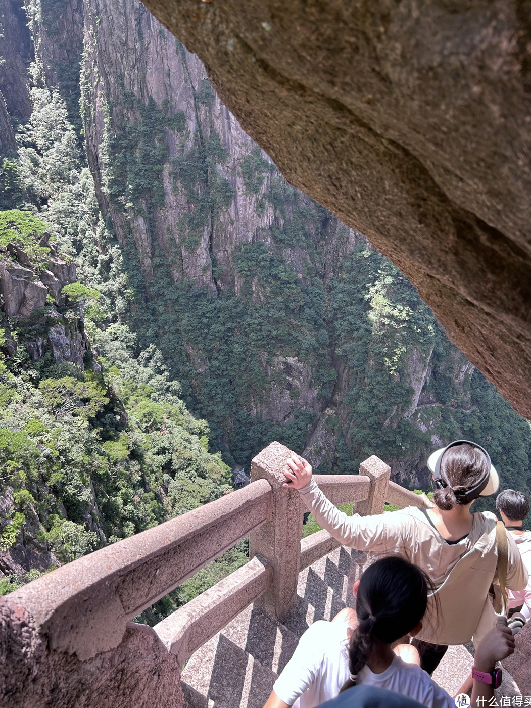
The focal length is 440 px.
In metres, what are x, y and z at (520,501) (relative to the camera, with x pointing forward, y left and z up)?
(2.62, -1.53, -0.88)

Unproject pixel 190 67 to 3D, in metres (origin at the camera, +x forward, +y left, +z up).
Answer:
(25.99, 4.46, 17.09)

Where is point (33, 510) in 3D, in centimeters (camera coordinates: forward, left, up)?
(915, 483, -326)

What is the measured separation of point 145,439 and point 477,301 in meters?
17.4

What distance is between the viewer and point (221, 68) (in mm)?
1252

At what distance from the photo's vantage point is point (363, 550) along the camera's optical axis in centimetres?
167

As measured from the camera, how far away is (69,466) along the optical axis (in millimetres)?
10818

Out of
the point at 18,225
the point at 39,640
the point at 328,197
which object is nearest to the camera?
the point at 39,640

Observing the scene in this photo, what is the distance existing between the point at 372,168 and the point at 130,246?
29.8m

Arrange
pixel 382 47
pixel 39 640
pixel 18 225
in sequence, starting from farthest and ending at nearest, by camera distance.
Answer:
pixel 18 225
pixel 39 640
pixel 382 47

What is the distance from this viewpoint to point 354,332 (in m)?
26.8

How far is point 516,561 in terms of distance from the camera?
5.59 ft

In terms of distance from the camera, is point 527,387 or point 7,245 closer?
point 527,387

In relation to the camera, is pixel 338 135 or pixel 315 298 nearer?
pixel 338 135

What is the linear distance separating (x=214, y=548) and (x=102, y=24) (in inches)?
1278

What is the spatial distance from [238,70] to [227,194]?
27953 millimetres

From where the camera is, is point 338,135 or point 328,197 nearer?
point 338,135

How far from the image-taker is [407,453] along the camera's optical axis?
24.5 meters

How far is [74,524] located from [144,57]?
27.1 meters

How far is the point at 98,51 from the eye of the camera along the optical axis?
2631cm

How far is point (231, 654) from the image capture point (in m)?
2.32

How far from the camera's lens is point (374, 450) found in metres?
25.0

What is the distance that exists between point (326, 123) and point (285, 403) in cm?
2658
